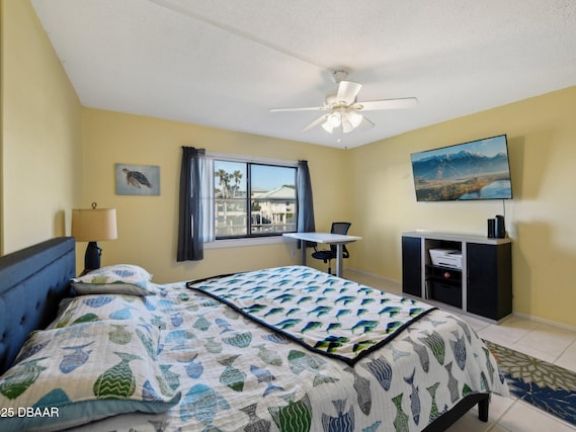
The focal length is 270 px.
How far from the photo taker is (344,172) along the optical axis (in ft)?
18.1

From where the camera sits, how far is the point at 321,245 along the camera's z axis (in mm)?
4997

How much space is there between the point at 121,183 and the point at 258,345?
3.15 meters

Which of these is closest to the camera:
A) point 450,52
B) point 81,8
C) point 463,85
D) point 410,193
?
point 81,8

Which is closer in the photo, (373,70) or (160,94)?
(373,70)

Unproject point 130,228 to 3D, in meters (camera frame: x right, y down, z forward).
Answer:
(-2.07, 0.16, 3.62)

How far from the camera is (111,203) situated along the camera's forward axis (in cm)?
352

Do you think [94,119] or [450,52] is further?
[94,119]

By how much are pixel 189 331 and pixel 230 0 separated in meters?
1.98

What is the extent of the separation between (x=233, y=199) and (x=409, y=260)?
2.90 meters

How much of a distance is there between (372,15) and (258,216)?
11.2 feet

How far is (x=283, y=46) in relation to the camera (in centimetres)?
205

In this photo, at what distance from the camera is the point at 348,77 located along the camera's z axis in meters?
2.48

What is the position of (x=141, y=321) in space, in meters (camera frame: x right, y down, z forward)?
(-0.74, 0.54, 1.40)

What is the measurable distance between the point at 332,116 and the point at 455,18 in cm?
113

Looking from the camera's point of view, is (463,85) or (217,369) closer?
(217,369)

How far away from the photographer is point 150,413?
0.87m

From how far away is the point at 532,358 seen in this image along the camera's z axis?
2215mm

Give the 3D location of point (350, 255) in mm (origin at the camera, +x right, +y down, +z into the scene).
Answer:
(1322, 821, 5471)

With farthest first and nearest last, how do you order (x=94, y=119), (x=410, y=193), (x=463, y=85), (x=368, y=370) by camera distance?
(x=410, y=193) → (x=94, y=119) → (x=463, y=85) → (x=368, y=370)

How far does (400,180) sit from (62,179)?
14.3ft

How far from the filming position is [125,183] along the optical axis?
11.7 ft

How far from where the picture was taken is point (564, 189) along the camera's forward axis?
269cm
